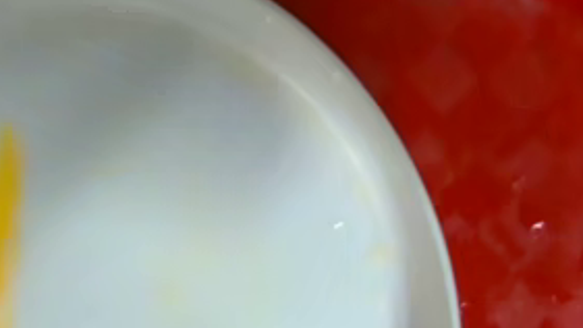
What's the distance between the tray located at [548, 86] and point [579, 185]? Roughly 0.9 inches
Compute the norm of the vector from point [25, 57] to the plate located at [135, 231]. Roughly 2.0 inches
Depth of point [438, 55] from the viewer? Roughly 6.2 inches
So is the plate located at [135, 231] further from the camera than 13 inches, would you say? (Y/N) N
